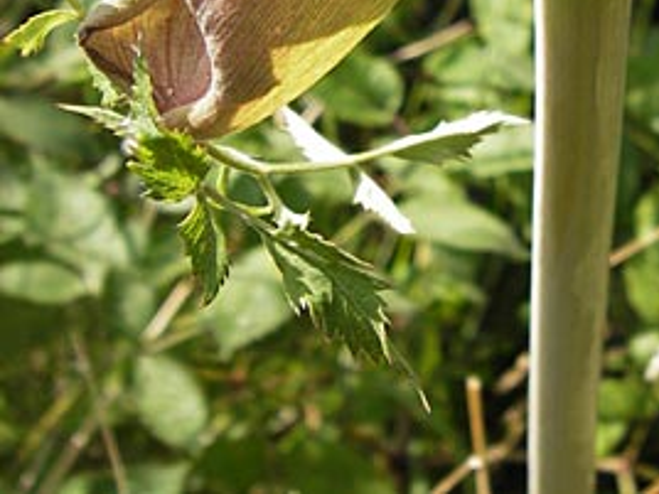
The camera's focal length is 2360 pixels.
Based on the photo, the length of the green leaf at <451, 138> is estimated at 18 mm.
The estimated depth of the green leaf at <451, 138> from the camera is 304 mm.
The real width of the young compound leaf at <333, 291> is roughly 10 mm.
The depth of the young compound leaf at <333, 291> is 284 mm.
